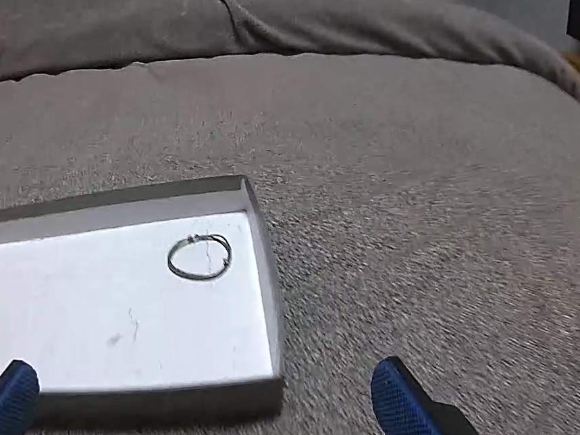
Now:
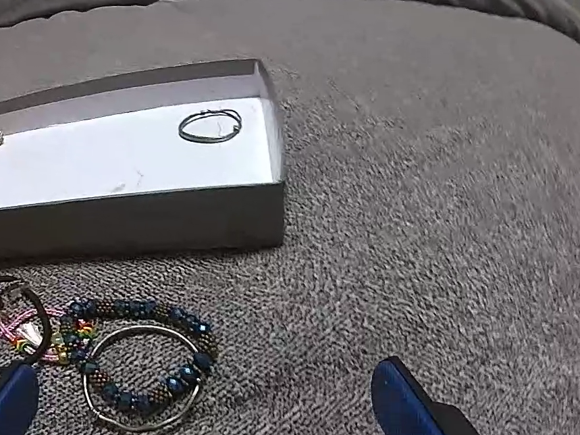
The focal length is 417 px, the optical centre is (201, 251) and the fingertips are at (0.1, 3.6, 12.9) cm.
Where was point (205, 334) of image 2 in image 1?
out of view
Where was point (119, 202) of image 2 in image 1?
[126, 394]
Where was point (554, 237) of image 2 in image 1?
[534, 367]
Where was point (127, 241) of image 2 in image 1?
[132, 414]
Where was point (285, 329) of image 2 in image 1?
out of view
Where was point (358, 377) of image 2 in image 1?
out of view
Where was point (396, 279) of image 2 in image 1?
out of view
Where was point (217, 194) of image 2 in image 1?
[221, 390]
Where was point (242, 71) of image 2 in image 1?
[228, 187]
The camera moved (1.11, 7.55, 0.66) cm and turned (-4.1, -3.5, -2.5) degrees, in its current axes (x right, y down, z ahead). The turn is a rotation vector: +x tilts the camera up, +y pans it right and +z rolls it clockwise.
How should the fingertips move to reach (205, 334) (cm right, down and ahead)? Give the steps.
Match in image 1: out of view, so can't triangulate
Estimated depth ≈ 16.4 cm
Right of the camera = (x - centre x) * depth / focal length = (205 - 201) * 16.4 / 417 = 0.2 cm
Down from the camera = (y - centre y) * depth / focal length = (334 - 251) * 16.4 / 417 = 3.3 cm
From the fingertips = (right, down, depth) - fingertips = (0.2, 3.3, 16.4) - (0.1, 3.6, 12.9) = (0.1, -0.3, 3.5) cm
Would the fingertips close on that exact spot? no
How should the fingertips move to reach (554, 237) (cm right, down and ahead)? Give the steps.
Match in image 1: (534, 367)
Lens distortion: too large to triangulate
Estimated depth ≈ 17.4 cm
Right of the camera ≈ 20.2 cm
Down from the camera ≈ -0.8 cm
From the fingertips = (right, down, depth) - fingertips = (20.2, -0.8, 17.4) - (0.1, 3.6, 12.9) = (20.1, -4.4, 4.5) cm
Would the fingertips close on that exact spot? no
